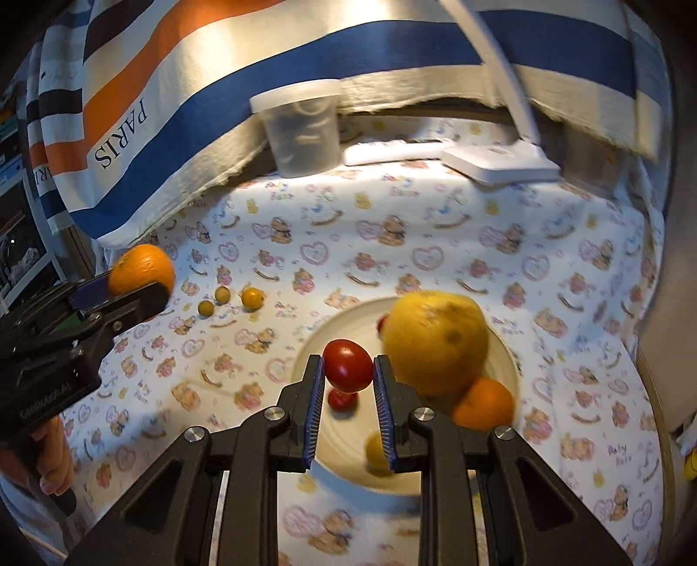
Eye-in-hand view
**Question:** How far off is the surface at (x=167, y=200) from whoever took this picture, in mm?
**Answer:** approximately 265 millimetres

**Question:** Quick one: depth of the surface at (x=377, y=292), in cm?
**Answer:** approximately 31.7 centimetres

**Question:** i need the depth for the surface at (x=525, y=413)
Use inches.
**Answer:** approximately 7.0 inches

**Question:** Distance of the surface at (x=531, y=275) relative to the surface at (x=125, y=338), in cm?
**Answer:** approximately 57.3 centimetres

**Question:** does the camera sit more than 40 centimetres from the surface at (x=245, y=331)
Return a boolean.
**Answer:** false

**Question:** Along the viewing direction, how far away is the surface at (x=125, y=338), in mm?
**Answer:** approximately 309 millimetres

